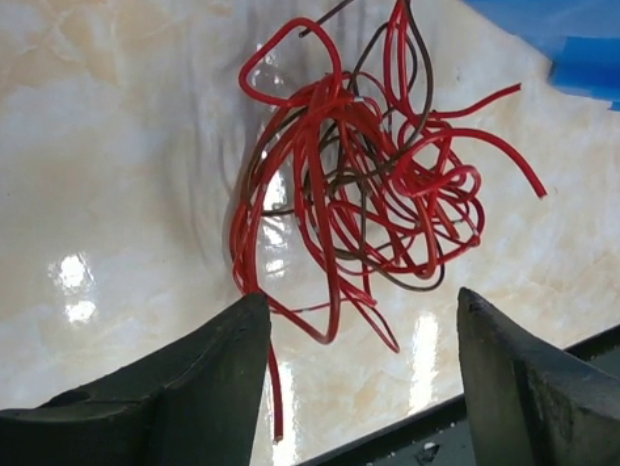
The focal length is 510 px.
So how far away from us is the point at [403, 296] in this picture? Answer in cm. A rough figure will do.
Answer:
Somewhere near 26cm.
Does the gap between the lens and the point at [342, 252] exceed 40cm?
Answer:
Nope.
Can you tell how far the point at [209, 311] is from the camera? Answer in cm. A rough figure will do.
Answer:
About 21cm.
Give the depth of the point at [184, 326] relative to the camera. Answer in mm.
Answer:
It's about 210mm away.
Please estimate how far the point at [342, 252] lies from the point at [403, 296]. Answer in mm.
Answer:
Around 66mm, point to point.
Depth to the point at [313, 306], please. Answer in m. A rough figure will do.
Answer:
Depth: 0.24m.
